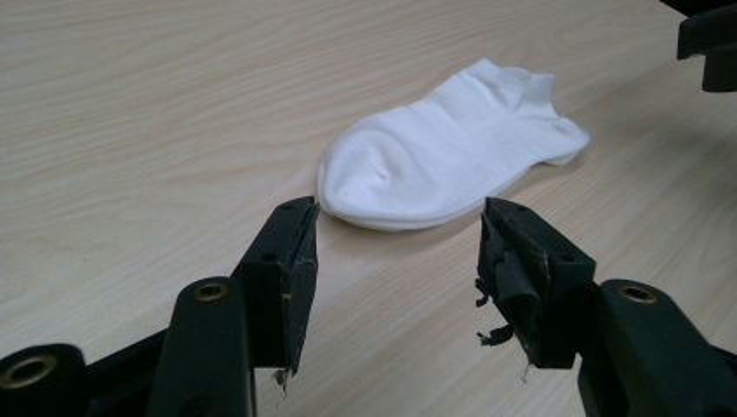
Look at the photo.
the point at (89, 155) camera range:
18.5 centimeters
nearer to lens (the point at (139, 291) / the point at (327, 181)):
The point at (139, 291)
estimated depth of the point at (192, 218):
17.6 centimeters
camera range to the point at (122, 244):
16.3 centimeters
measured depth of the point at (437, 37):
30.9 centimeters
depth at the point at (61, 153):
18.3 centimeters
